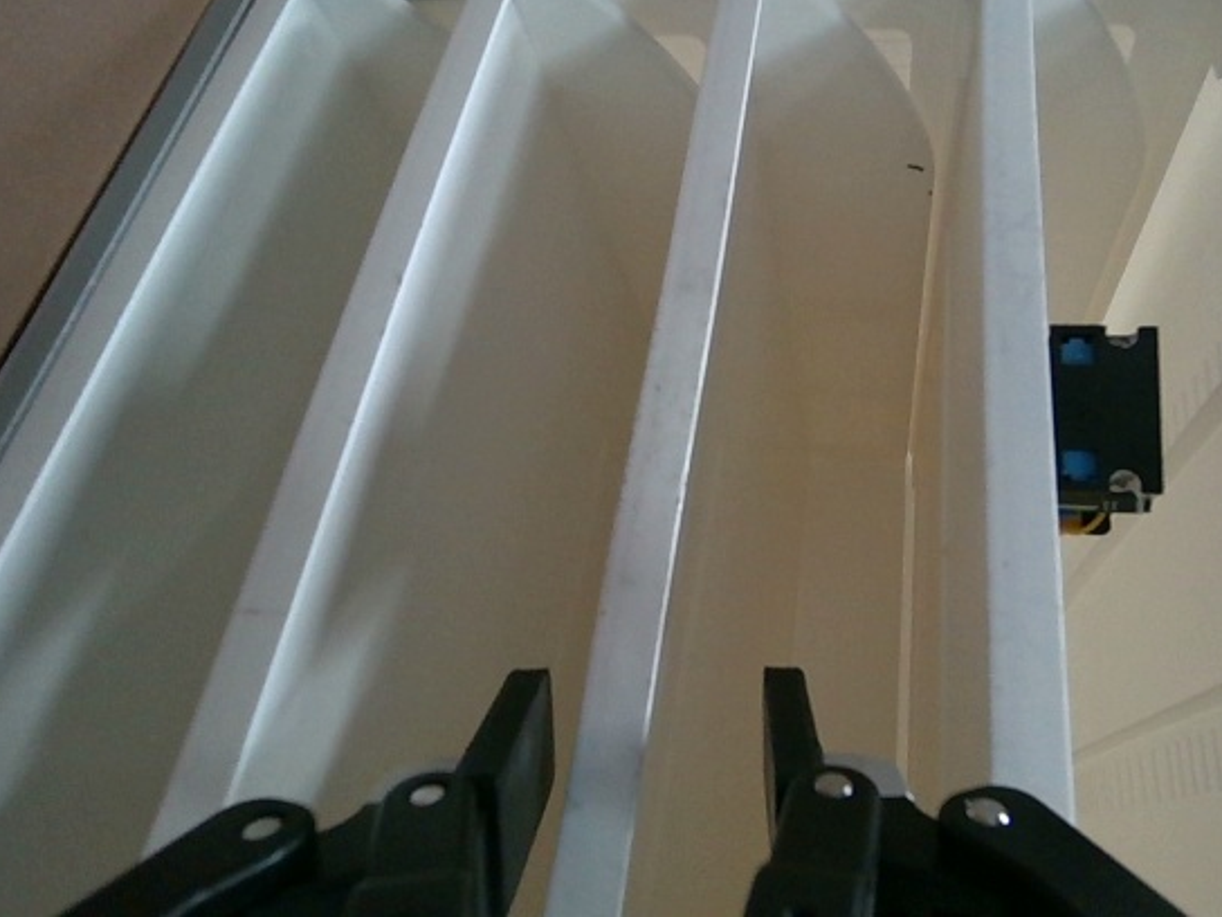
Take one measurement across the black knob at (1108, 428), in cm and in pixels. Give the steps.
True size ≈ 3.6 cm
Edges: (1103, 326), (1113, 514)
Apparent size = √((1113 - 1103)² + (514 - 326)²) = 188 px
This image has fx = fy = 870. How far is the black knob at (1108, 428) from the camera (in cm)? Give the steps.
Depth = focal length · true size / apparent size = 870 · 3.6 / 188 = 16.7 cm
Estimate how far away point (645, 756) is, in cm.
14.2
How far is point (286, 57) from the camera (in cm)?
23.5
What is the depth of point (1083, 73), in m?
0.24
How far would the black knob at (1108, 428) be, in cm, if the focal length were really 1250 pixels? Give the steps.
Depth = focal length · true size / apparent size = 1250 · 3.6 / 188 = 23.9 cm
